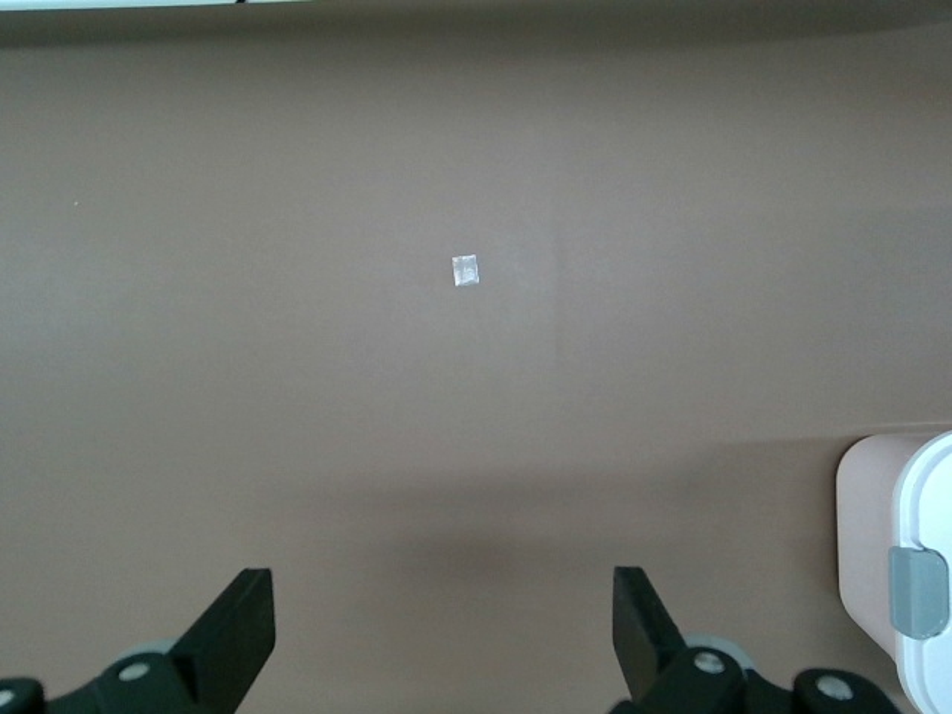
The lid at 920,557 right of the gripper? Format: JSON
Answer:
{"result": true}
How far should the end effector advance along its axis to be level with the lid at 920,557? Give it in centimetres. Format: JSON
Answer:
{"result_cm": 24.9}
